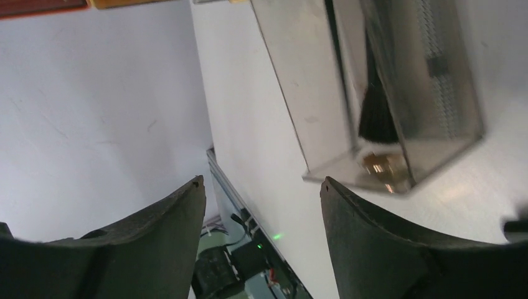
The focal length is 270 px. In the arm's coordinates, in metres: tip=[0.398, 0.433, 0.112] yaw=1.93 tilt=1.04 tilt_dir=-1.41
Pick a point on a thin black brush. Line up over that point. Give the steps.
Thin black brush: pixel (377, 130)
Where the gripper would land: (367, 133)
Gap right in the image ≈ 0.006 m
Gap up in the image ≈ 0.006 m
Image right, in the arm's axes = (cos(yaw), sin(yaw)) = (cos(1.93), sin(1.93)) = (-0.352, 0.936)
Image up, in the arm's axes = (-sin(yaw), cos(yaw)) = (-0.936, -0.352)
Move = gap right * image right + gap up * image up = 0.006 * (-0.352, 0.936) + 0.006 * (-0.936, -0.352) = (-0.008, 0.004) m
New position = tip + move = (0.398, 0.433) + (-0.008, 0.004) = (0.390, 0.437) m
Distance to move = sqrt((-0.008)^2 + 0.004^2) = 0.009 m
Lined up to begin with (within 0.02 m)? 0.009 < 0.02, so yes
